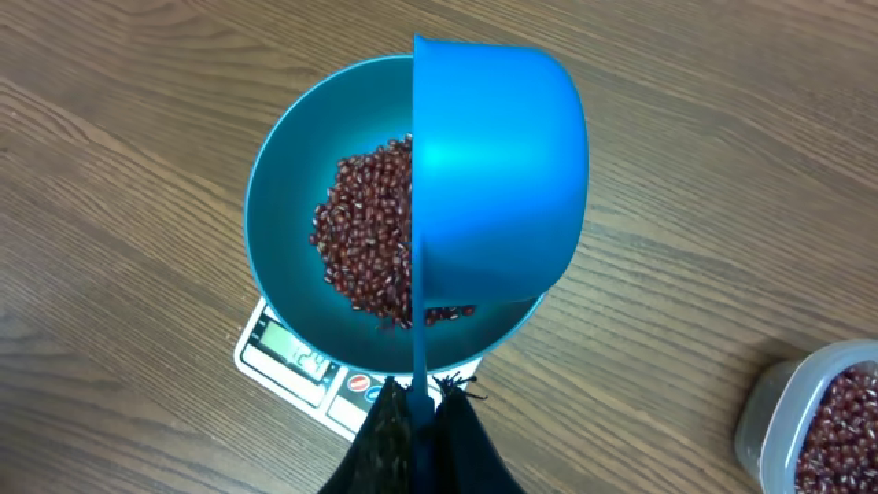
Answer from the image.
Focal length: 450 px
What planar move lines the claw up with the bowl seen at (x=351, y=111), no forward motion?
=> Left by 2.1 inches, up by 1.3 inches.
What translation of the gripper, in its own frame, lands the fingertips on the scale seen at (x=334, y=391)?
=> Left by 2.8 inches, down by 5.8 inches, forward by 6.4 inches.
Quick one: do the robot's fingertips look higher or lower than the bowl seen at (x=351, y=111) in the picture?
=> Lower.
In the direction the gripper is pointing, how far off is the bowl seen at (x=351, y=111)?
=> 8.2 inches.
